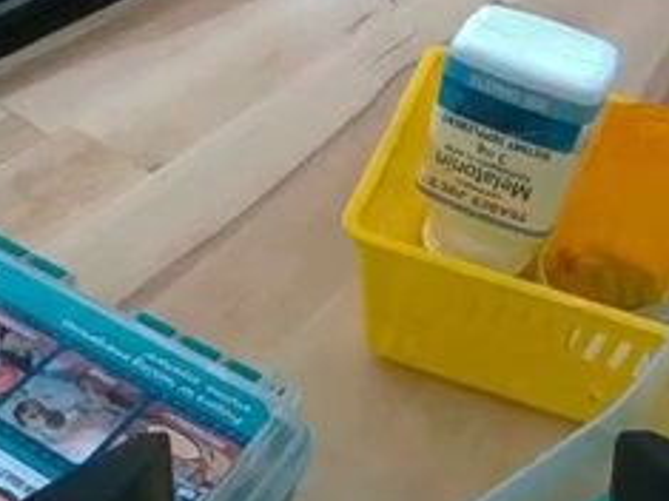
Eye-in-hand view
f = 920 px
Question: Please report the distance between the lens and the small yellow basket seen at column 508, row 337. [millimetres] Return JSON.
Answer: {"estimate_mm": 261}

Question: What's farther from the viewpoint: the spot at column 448, row 18 or the spot at column 180, row 217? Return JSON.
Answer: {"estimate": "spot at column 448, row 18"}

Question: What's the depth to the spot at column 365, row 41 in millimetres? Return JSON.
Answer: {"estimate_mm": 432}

Question: distance the spot at column 223, row 32 and the white bottle seen at column 513, row 138
[millimetres] Return JSON.
Answer: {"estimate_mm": 189}

